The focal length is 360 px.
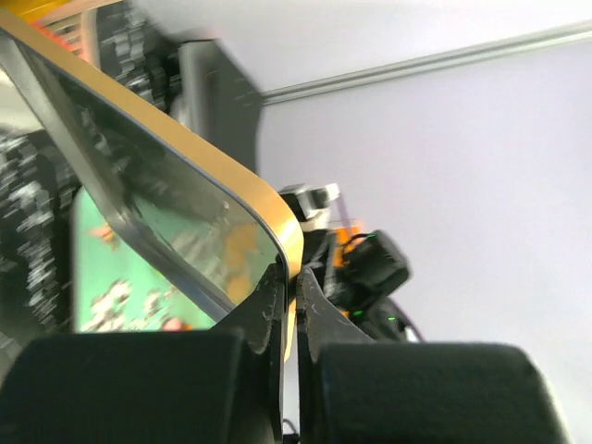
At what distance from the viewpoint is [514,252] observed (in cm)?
81.6

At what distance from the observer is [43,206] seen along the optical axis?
364 millimetres

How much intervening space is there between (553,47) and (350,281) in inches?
30.31

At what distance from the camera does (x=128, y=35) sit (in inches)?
21.07

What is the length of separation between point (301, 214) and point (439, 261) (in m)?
0.548

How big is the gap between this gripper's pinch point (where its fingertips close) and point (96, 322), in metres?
0.354

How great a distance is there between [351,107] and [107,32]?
576mm

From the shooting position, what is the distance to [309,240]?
0.389 meters

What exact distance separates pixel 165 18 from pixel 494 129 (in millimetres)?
725

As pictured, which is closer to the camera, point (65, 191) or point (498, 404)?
point (498, 404)

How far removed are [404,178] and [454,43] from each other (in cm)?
31.0

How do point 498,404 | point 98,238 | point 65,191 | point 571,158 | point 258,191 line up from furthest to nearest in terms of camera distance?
1. point 571,158
2. point 98,238
3. point 65,191
4. point 258,191
5. point 498,404

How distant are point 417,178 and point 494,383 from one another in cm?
88.7

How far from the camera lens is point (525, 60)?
0.808 m

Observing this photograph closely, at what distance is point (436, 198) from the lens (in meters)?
0.857

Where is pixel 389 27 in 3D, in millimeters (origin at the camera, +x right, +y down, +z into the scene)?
(178, -382, 690)

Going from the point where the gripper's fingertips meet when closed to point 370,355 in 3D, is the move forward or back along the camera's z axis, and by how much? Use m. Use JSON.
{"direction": "back", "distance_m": 0.110}

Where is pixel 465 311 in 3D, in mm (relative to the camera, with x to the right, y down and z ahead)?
(394, 201, 839)

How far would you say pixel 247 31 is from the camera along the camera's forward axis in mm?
657

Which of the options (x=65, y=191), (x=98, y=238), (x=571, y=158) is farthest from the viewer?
(x=571, y=158)

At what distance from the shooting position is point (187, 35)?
64.9 centimetres

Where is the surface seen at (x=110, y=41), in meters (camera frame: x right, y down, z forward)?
(-0.260, -0.256, 0.495)

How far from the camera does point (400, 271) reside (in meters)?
0.437

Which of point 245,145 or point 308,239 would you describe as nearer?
point 308,239

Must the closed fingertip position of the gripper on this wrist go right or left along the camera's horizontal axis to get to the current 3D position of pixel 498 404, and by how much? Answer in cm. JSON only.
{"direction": "right", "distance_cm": 1.9}

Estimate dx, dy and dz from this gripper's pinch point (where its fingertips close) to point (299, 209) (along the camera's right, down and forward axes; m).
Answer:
(0.004, -0.038, 0.280)

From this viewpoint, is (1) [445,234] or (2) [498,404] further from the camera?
(1) [445,234]
